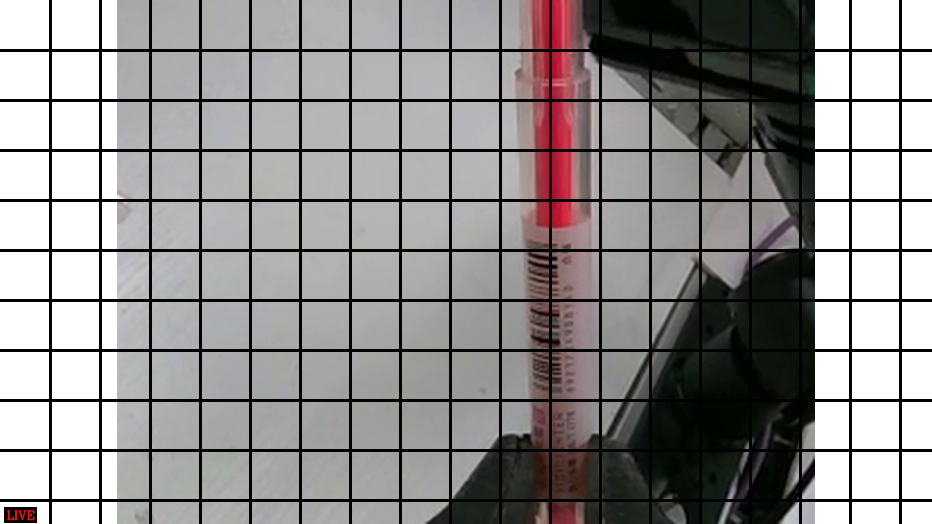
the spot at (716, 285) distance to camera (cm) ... 60.7
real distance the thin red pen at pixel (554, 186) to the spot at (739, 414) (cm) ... 41.1
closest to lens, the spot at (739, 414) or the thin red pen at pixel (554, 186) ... thin red pen at pixel (554, 186)
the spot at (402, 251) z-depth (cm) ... 50.5
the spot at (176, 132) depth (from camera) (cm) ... 48.1
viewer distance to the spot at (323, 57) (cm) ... 55.3
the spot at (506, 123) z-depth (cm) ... 59.8
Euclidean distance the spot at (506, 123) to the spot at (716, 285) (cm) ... 18.2
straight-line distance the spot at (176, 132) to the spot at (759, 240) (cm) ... 41.2
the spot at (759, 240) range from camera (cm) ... 66.0
